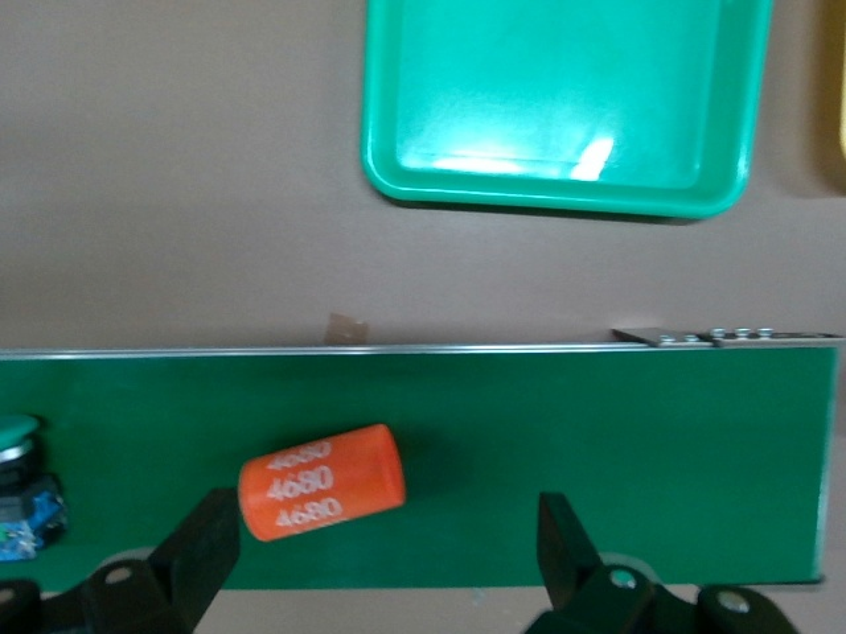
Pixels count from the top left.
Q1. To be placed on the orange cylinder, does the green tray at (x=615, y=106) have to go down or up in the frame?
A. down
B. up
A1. A.

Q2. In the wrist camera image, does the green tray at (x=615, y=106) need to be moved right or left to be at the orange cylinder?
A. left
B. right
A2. A.

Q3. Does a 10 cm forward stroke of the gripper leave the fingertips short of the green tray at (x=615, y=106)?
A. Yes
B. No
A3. A.

